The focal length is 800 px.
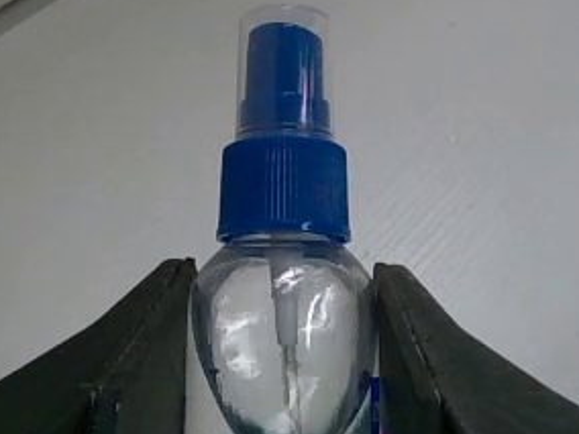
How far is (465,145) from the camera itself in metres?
0.39

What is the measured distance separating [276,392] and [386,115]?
11.45 inches

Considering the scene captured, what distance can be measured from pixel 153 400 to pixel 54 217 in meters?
0.27

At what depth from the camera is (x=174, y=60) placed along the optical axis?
409 millimetres

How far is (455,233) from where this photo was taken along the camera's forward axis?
1.188 ft

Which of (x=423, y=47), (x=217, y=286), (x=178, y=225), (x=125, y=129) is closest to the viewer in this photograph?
(x=217, y=286)

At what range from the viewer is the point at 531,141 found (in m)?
0.39

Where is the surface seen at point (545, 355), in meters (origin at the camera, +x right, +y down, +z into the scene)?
(0.108, 0.058, 0.333)

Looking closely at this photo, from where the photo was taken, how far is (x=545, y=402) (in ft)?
0.27

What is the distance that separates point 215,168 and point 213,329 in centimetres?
25.7

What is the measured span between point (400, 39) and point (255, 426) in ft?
1.10

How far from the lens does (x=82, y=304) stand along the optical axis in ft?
1.11

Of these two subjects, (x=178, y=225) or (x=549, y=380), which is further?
(x=178, y=225)

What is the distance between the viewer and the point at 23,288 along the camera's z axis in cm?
34.2

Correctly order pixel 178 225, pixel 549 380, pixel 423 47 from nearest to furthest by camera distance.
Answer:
pixel 549 380 → pixel 178 225 → pixel 423 47

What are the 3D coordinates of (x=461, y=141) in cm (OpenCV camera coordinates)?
(8.5, -3.7, 38.9)

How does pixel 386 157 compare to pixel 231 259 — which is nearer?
pixel 231 259

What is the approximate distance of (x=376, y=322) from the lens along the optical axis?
0.13m

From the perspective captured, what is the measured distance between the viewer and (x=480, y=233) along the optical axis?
0.36 metres

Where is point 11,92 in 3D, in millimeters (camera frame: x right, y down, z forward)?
(-137, -61, 396)

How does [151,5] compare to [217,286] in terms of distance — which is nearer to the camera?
[217,286]

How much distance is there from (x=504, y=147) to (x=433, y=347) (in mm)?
306

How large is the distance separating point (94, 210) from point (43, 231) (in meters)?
0.02
